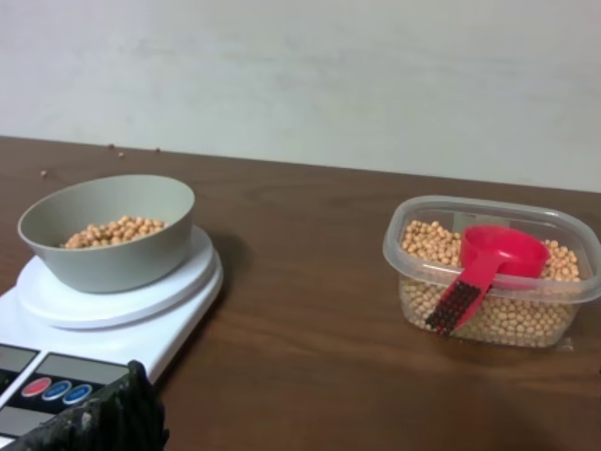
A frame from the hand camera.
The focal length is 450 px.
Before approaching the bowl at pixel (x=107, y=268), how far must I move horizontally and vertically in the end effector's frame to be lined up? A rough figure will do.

18 cm to the left and 7 cm down

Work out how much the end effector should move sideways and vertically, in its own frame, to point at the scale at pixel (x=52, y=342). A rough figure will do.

21 cm to the left and 12 cm down

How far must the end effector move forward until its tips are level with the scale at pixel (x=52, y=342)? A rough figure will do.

17 cm

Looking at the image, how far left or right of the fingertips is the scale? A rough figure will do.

21 cm to the left

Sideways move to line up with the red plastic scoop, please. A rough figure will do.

10 cm to the right

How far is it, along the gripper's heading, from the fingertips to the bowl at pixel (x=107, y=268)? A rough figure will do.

19 cm

